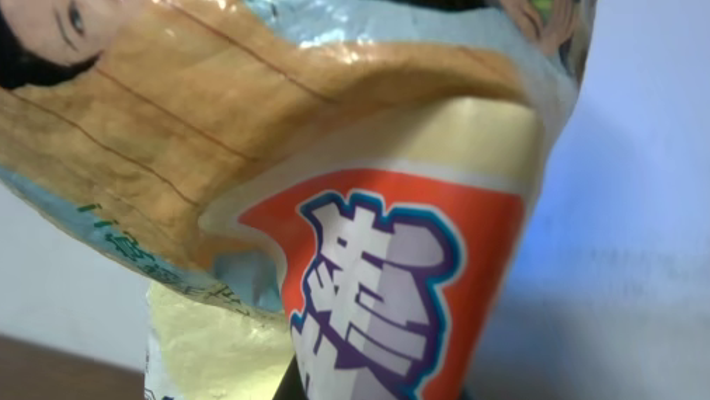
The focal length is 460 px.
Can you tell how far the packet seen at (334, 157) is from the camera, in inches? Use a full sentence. Seen from the camera, the packet seen at (334, 157) lies at a depth of 2.4 in.
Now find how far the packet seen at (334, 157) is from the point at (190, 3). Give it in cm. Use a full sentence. In the real scene, the point at (190, 3) and the packet seen at (334, 157) are separated by 2.6 cm, point to point.
